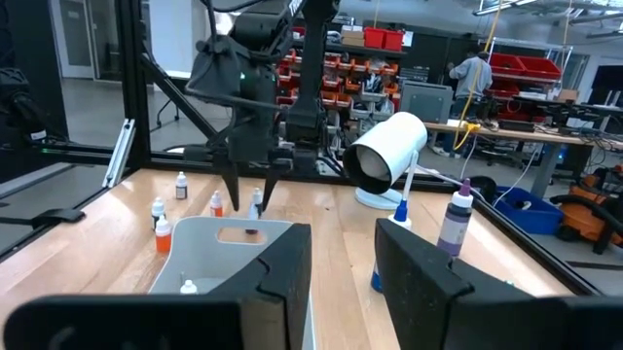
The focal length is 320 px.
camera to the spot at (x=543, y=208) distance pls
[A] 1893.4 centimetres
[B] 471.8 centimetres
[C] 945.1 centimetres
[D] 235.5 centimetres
[D] 235.5 centimetres
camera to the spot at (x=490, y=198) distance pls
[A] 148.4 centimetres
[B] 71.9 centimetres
[B] 71.9 centimetres
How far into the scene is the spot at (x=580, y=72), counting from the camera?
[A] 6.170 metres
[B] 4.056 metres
[B] 4.056 metres
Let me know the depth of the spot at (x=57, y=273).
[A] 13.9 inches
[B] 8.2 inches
[A] 13.9 inches
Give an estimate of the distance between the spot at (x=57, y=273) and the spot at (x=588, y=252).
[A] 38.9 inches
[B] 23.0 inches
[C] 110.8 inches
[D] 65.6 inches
[C] 110.8 inches
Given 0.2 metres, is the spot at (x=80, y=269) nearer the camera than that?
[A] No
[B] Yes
[A] No
